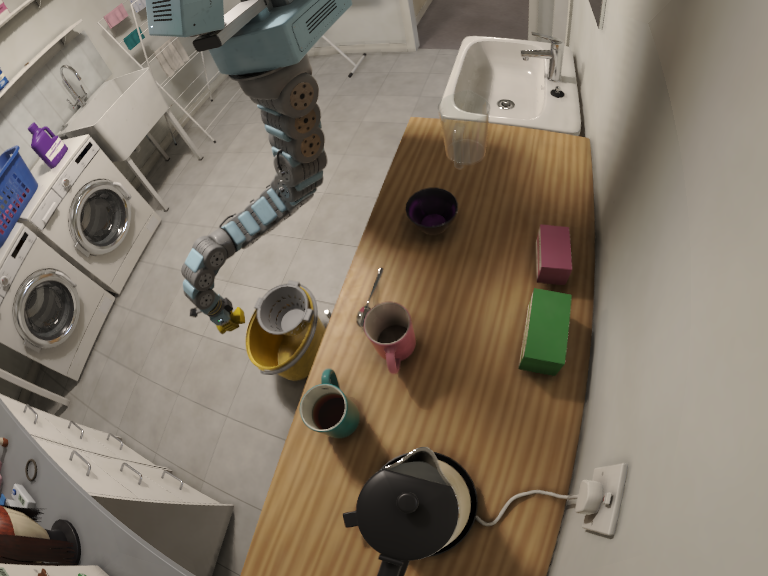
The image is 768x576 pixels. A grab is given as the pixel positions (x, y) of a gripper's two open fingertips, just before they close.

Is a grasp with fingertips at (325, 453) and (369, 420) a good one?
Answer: No

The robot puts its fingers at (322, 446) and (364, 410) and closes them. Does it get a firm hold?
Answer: No

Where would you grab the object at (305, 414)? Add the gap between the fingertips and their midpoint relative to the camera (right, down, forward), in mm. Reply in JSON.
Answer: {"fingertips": [[323, 437], [350, 395]], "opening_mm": 90, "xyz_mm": [-82, 225, 656]}

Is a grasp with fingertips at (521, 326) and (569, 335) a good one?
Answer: Yes

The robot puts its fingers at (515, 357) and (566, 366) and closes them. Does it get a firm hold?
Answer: No

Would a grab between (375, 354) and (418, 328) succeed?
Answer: Yes

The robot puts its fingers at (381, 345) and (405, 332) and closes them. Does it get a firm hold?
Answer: No

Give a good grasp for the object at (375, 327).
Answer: [[372, 350], [416, 321]]

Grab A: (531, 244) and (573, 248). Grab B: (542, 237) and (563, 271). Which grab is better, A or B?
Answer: A

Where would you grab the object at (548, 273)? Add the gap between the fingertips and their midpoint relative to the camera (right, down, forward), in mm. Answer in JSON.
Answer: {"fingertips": [[532, 256], [572, 256]], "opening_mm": 85, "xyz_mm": [333, -62, 721]}

